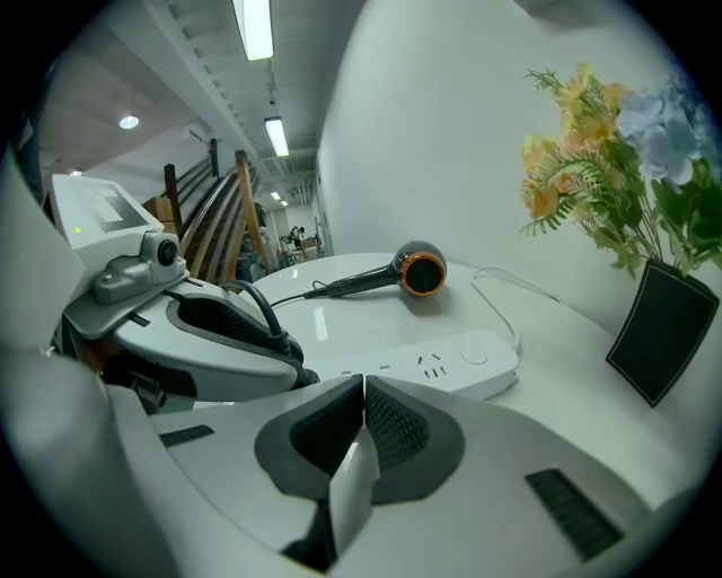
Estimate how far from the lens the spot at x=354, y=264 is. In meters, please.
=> 0.570
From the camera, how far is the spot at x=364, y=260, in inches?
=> 24.2
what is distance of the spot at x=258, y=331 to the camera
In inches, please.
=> 4.1
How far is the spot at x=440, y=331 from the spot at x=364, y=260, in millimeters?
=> 448
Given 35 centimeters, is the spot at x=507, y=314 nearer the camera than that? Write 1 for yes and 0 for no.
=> 1
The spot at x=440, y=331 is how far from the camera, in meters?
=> 0.211
